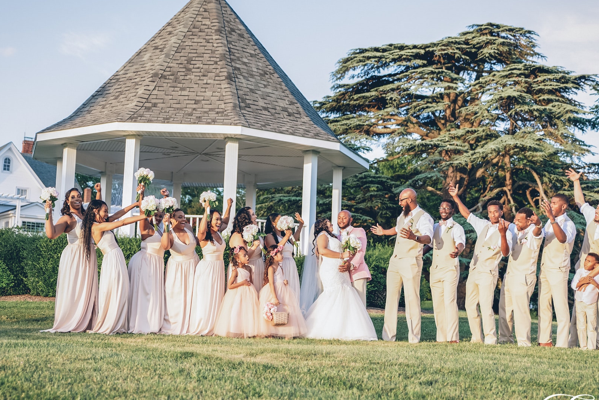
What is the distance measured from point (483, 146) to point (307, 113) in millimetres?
10027

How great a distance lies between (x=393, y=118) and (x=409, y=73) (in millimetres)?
2051

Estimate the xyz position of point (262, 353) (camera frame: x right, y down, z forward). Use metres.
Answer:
(-0.40, 1.67, 7.13)

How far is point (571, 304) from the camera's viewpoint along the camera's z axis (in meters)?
27.0

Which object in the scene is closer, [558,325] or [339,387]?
[339,387]

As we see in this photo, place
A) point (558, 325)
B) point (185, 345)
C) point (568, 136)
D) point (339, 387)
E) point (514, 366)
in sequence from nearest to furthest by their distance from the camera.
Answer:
1. point (339, 387)
2. point (514, 366)
3. point (185, 345)
4. point (558, 325)
5. point (568, 136)

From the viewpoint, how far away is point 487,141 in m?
25.8

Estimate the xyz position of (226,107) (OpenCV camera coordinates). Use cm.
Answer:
(-179, -228, 1609)

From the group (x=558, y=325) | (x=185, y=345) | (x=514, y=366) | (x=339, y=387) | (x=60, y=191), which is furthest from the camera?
(x=60, y=191)

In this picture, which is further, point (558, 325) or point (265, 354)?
point (558, 325)

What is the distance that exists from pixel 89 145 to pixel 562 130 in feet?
56.9

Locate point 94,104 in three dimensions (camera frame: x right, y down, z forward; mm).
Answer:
(-5418, -2510, 17315)

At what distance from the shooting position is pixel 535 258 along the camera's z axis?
9.48 m

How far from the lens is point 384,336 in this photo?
9.87 meters

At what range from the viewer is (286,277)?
11.1 m

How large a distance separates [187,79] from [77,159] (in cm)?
531

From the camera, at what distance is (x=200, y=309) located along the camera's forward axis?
9.93m

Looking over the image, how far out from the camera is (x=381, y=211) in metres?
29.0

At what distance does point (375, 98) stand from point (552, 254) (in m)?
20.2

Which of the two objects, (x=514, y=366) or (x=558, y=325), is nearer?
(x=514, y=366)

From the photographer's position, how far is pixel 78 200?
9.62m

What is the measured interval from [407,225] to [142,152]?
11.6 m

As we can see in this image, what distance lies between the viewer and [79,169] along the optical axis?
76.9 ft
